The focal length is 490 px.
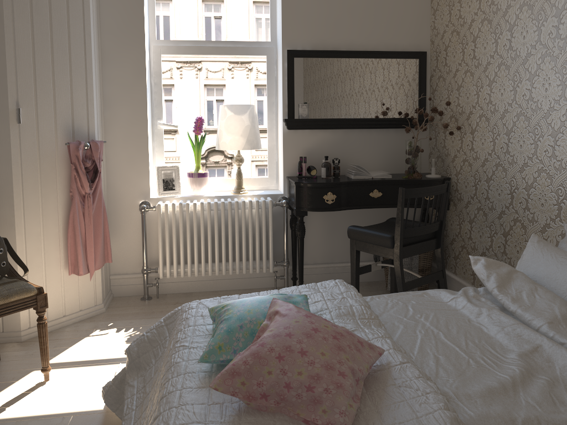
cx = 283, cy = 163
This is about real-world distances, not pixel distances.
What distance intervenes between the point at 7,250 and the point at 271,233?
1.64m

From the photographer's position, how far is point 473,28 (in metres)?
3.06

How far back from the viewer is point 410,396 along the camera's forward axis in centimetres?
120

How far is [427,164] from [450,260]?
748 mm

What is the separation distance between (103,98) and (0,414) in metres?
1.98

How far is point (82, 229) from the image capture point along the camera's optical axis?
2.98 m

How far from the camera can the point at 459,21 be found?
323 centimetres

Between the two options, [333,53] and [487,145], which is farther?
[333,53]

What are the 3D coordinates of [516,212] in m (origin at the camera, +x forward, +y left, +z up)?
(2.68, -1.28, -0.27)

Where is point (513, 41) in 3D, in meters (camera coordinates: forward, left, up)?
(2.67, -1.26, 0.67)

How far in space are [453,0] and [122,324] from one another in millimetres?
2999

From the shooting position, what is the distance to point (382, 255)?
2.77 m

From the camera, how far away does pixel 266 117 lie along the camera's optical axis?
12.4ft

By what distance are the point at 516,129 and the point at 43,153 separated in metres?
2.66

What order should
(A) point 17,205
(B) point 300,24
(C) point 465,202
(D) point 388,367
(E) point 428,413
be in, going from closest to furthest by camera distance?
(E) point 428,413 < (D) point 388,367 < (A) point 17,205 < (C) point 465,202 < (B) point 300,24

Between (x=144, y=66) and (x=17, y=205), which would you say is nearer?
(x=17, y=205)

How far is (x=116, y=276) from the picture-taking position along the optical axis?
3.43 meters

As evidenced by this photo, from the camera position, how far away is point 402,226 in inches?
104

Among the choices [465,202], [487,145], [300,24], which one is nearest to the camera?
[487,145]

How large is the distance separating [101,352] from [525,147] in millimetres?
2506

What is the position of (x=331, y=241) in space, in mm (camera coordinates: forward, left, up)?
(3668, -360, -588)

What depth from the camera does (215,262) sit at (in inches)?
133
